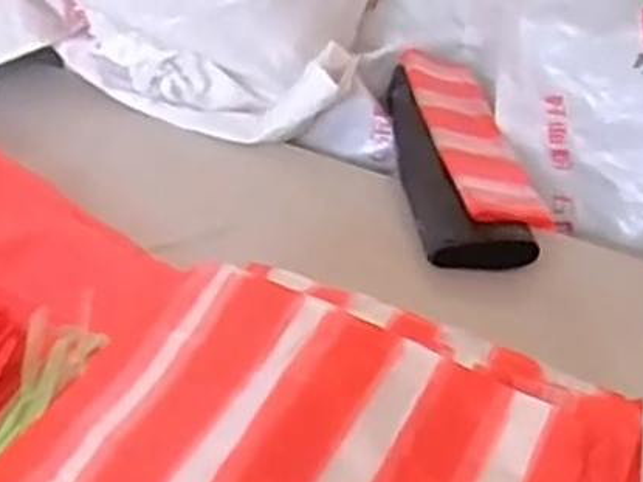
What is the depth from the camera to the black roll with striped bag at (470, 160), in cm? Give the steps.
Edges: (422, 51), (498, 270)
Physical size parallel to the image plane ~ 22.4 cm
Apparent size = sqrt((498 - 422)**2 + (270 - 51)**2) = 232 px
Focal length ~ 930 px
Distance from the camera = focal length * physical size / apparent size = 930 * 22.4 / 232 = 89.8 cm
